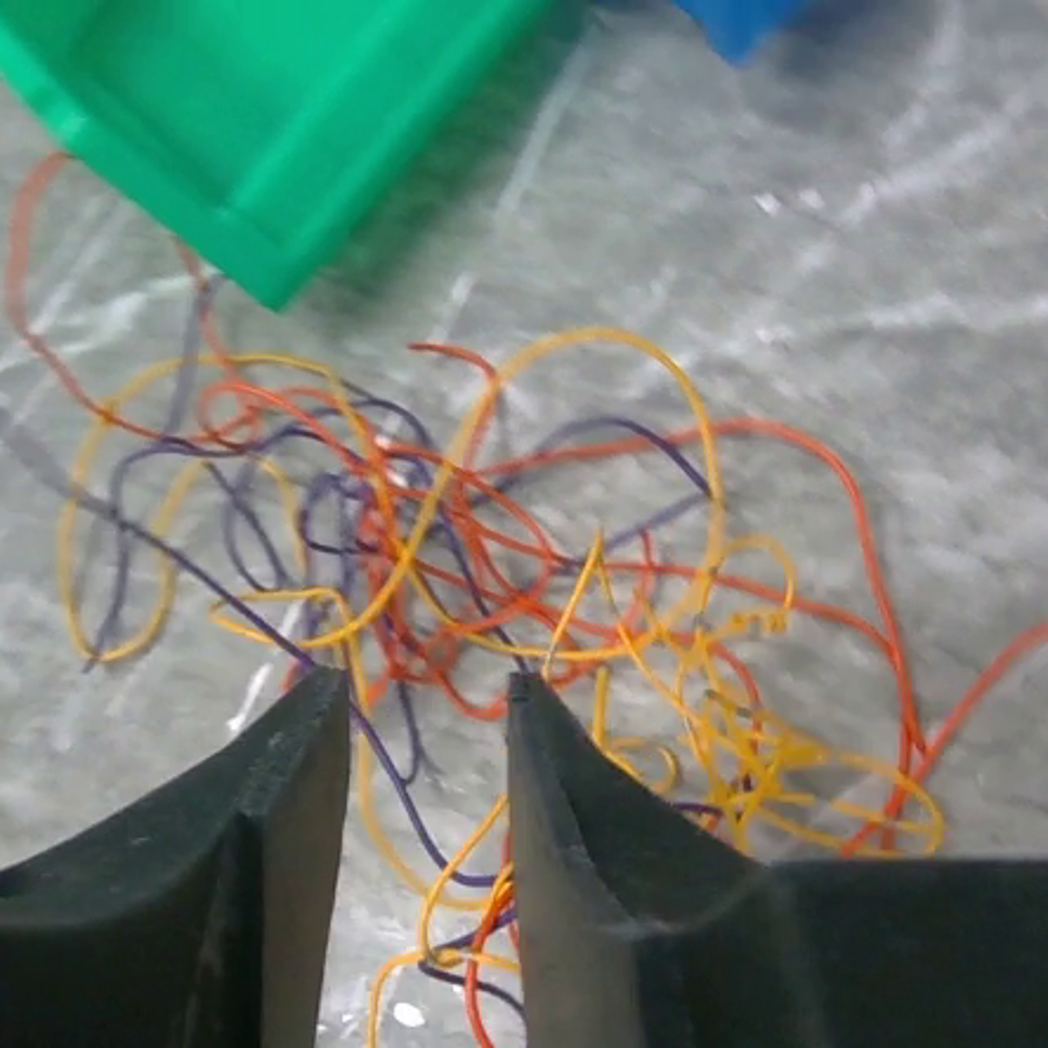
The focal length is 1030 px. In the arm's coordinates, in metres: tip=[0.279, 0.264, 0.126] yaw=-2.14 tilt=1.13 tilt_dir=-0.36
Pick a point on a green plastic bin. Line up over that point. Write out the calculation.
Green plastic bin: pixel (246, 107)
Where the gripper would land: (625, 729)
Gap right in the picture ≈ -0.116 m
Gap up in the picture ≈ 0.200 m
Picture right, in the arm's axes = (cos(yaw), sin(yaw)) = (cos(-2.14), sin(-2.14)) = (-0.539, -0.842)
Picture up, in the arm's axes = (-sin(yaw), cos(yaw)) = (0.842, -0.539)
Move = gap right * picture right + gap up * picture up = -0.116 * (-0.539, -0.842) + 0.200 * (0.842, -0.539) = (0.231, -0.010) m
New position = tip + move = (0.279, 0.264) + (0.231, -0.010) = (0.510, 0.254) m
Distance to move = sqrt(0.231^2 + (-0.010)^2) = 0.231 m
Lined up to begin with (within 0.02 m)? 0.231 >= 0.02, so no
